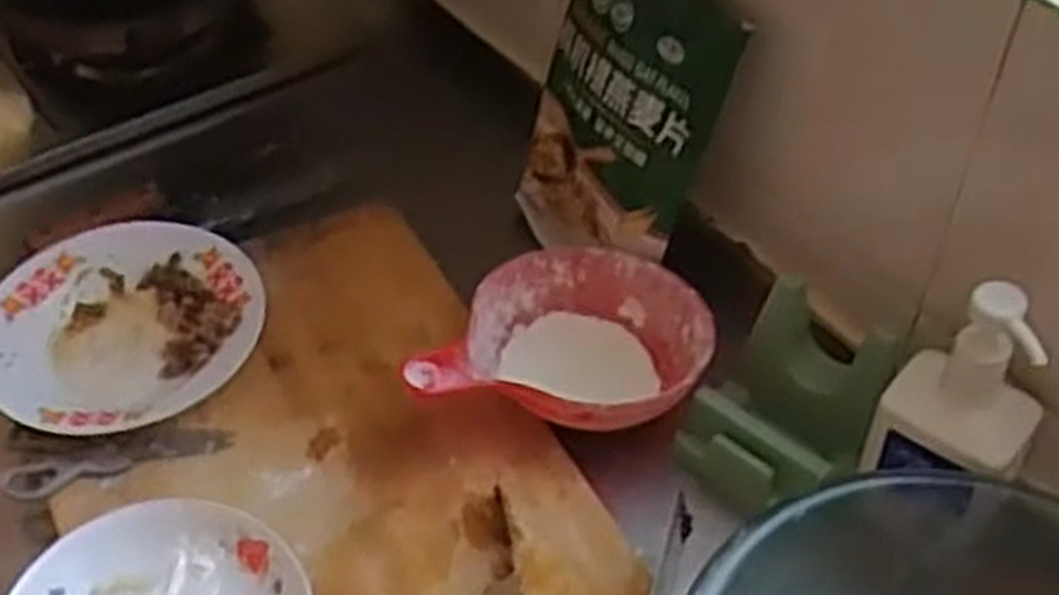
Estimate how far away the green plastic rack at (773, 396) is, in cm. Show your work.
Edge pixels: (802, 284), (690, 474)
Actual span ≈ 14.7 cm
Apparent span = √((802 - 690)² + (474 - 284)²) = 221 px
Focal length ≈ 1220 px
Distance = focal length × actual span / apparent span = 1220 × 14.7 / 221 = 81.1 cm
